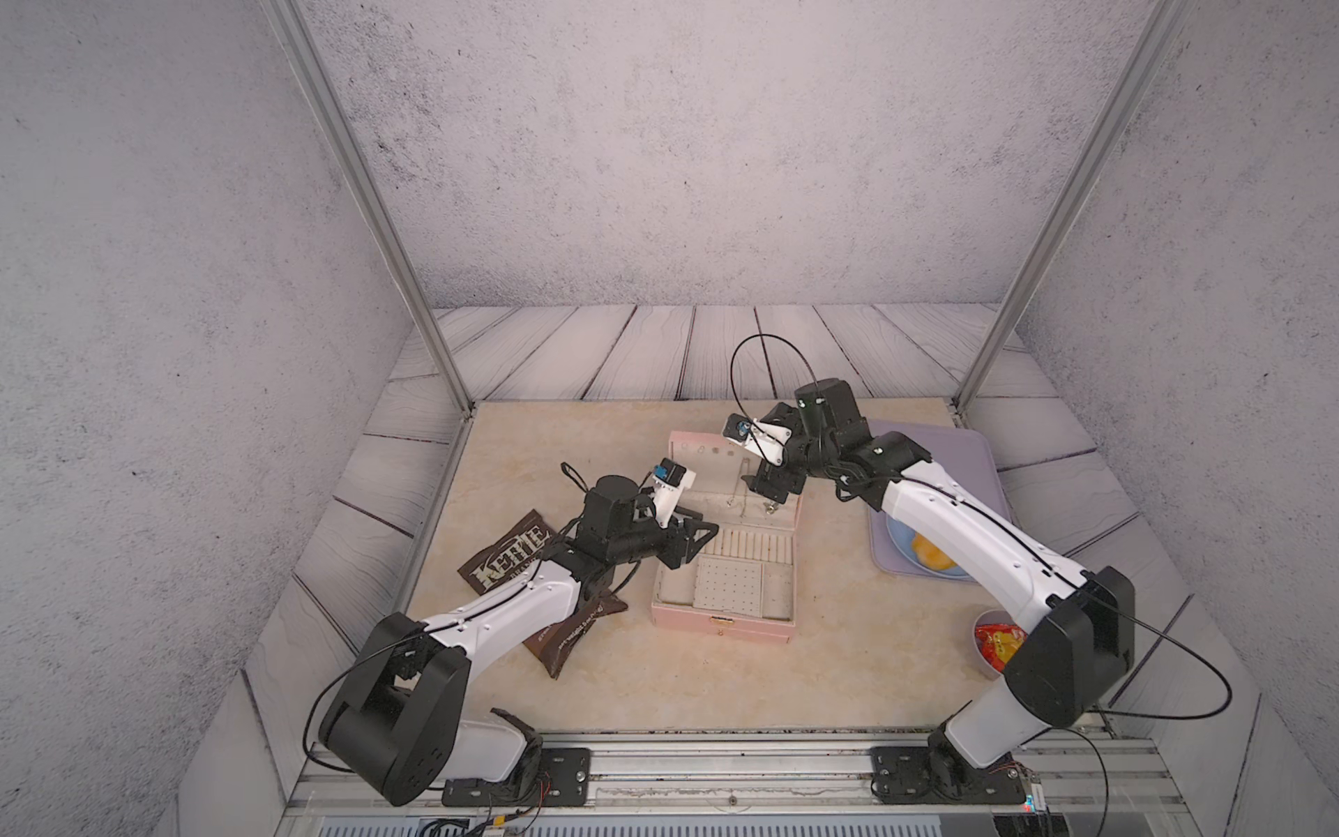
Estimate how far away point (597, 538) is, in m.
0.663
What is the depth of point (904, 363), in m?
1.188
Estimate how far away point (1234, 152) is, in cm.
64.5
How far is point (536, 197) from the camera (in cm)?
91.7
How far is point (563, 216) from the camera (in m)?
0.944
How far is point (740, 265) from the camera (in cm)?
101.5
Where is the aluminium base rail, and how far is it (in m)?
(632, 777), 0.757 m
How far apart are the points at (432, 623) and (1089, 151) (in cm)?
113.3
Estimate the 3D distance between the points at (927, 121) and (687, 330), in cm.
54.7
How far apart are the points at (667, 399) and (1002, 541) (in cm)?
87.3
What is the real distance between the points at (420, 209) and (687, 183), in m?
0.473
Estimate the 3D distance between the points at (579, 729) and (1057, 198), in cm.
118.2
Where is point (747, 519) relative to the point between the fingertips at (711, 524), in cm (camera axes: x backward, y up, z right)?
-11.5, -1.0, 7.0
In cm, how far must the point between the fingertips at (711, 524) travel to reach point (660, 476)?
14.1
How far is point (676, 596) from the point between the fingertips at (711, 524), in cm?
15.1
